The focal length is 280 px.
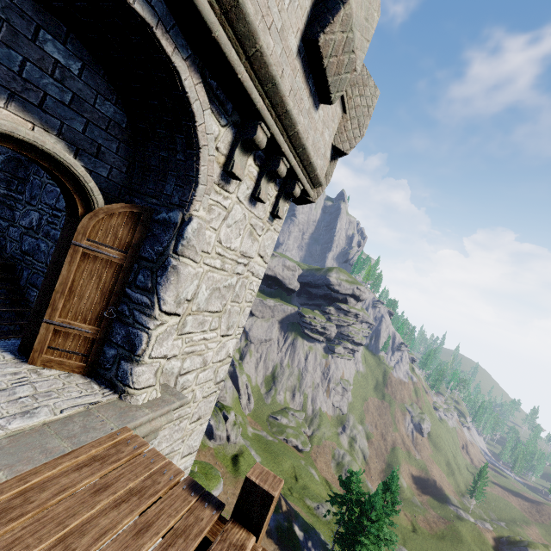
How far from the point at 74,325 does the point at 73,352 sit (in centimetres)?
40

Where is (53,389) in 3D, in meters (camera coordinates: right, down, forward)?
(-2.83, 1.46, 3.52)

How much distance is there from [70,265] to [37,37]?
255 centimetres

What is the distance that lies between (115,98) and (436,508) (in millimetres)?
95129

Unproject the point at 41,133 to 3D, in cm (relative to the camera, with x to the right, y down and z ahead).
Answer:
(-267, -163, 315)

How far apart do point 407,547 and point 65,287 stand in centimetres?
7439

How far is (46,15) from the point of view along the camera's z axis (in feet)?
9.41

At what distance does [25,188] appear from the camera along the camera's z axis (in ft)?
26.4

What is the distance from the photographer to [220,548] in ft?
7.91

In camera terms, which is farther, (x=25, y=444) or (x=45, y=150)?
(x=45, y=150)

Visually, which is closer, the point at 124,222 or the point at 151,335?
the point at 151,335

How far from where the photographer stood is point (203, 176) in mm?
3770

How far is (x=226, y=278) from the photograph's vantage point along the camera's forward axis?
5.36m

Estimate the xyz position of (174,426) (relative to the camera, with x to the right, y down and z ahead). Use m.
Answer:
(-2.02, 3.01, 5.50)

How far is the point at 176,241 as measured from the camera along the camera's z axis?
3.83 metres

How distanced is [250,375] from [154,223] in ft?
243

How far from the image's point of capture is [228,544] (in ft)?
8.11

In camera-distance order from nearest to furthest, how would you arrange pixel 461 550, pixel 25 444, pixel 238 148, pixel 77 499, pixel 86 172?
pixel 77 499, pixel 25 444, pixel 86 172, pixel 238 148, pixel 461 550

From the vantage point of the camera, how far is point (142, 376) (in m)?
3.87

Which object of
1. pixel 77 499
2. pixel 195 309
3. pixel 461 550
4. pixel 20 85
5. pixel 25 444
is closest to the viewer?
pixel 77 499

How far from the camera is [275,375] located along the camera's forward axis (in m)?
75.9

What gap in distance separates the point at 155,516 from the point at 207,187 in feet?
12.2
